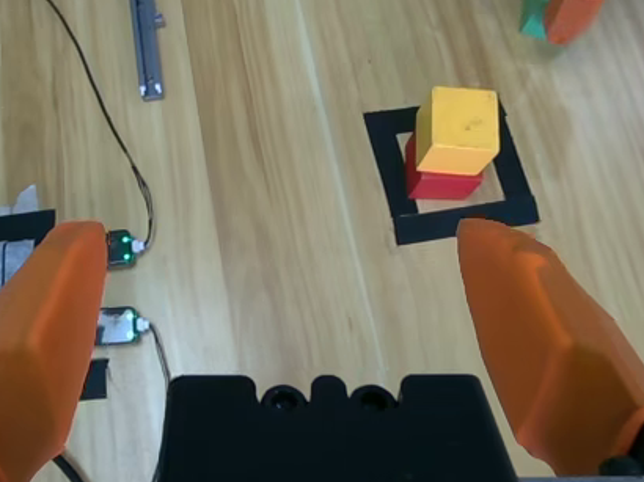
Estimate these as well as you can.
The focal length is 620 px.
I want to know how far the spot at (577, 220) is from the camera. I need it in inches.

Its depth is about 17.5 in.

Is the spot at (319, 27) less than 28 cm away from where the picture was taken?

No.

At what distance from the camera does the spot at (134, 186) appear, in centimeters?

The depth is 42.0 cm.

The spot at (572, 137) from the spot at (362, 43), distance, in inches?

My estimate is 6.6 in.

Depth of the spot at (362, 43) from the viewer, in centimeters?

46.8 cm from the camera.

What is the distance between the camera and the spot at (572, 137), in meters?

Its depth is about 0.463 m.

